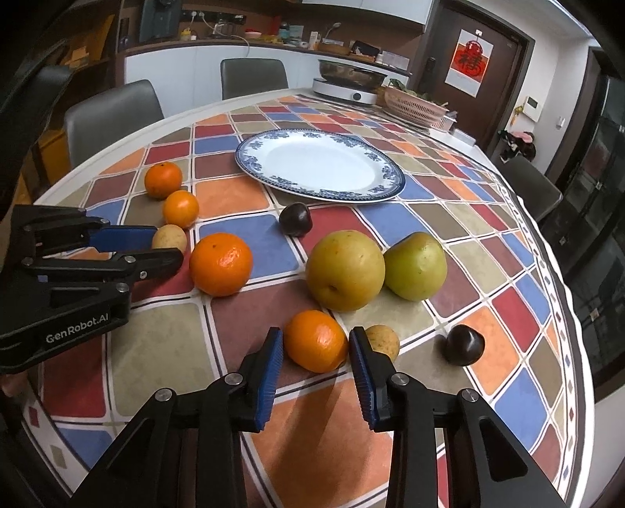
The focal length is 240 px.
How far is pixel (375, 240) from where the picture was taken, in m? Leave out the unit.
0.209
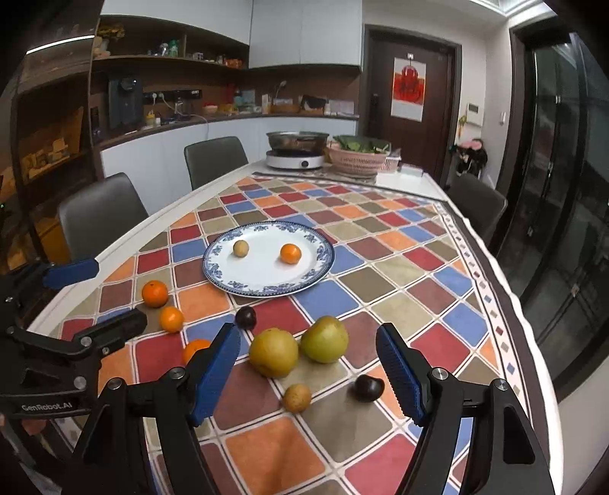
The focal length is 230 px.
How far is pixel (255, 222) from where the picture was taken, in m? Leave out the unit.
0.498
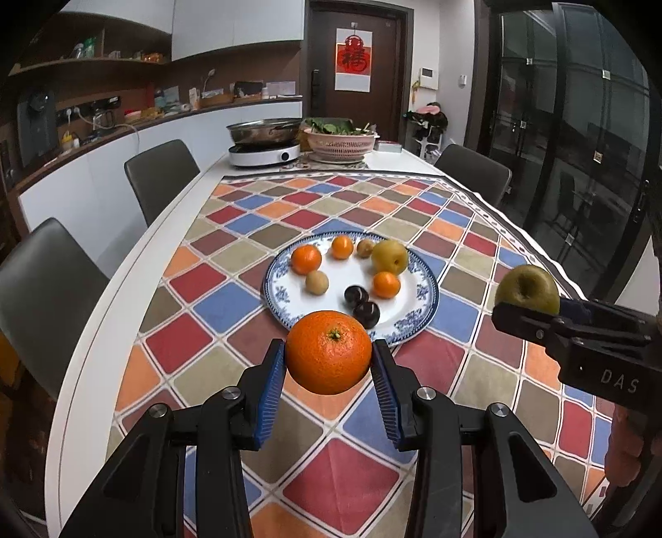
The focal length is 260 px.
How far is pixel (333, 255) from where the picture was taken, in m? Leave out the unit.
0.365
